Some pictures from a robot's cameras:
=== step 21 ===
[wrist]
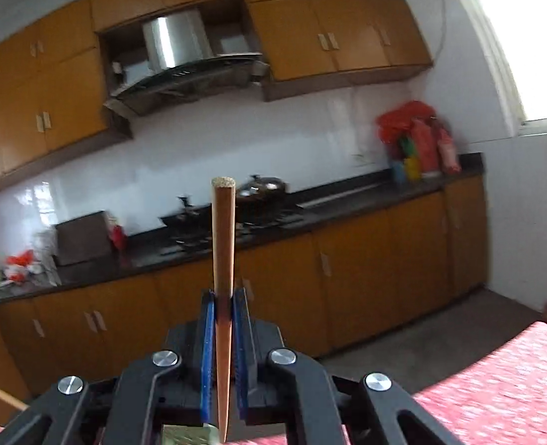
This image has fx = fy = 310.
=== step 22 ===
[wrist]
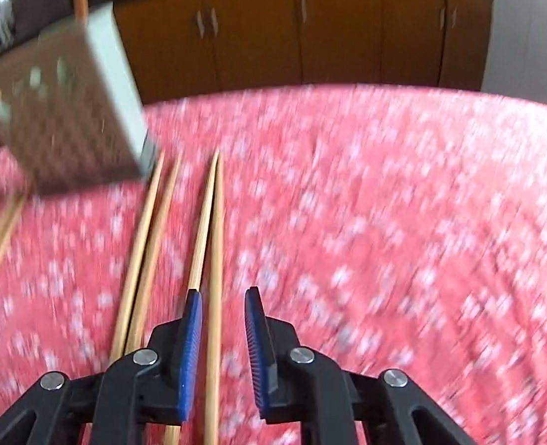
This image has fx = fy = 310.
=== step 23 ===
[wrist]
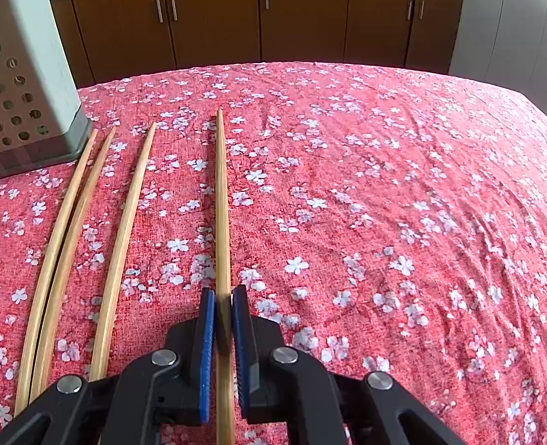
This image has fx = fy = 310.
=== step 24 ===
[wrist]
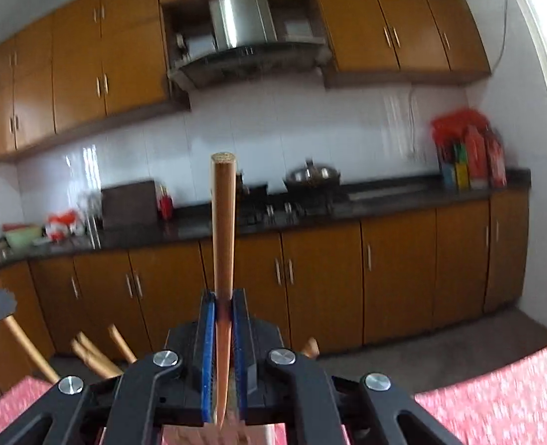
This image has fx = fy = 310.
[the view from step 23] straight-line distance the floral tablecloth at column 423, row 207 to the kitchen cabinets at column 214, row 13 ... 1.24 meters
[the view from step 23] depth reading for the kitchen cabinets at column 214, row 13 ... 1.03 meters
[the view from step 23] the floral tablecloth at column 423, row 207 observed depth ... 0.18 meters
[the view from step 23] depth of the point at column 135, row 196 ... 0.16 meters
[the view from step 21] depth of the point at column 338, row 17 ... 1.51 meters
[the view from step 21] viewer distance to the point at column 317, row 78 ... 1.59 meters
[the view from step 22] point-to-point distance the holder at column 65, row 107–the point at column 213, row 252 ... 0.16 meters
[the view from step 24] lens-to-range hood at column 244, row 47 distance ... 1.36 meters
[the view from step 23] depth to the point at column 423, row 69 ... 1.45 meters
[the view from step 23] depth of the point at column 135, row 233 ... 0.15 meters
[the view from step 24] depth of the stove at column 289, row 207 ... 1.56 meters
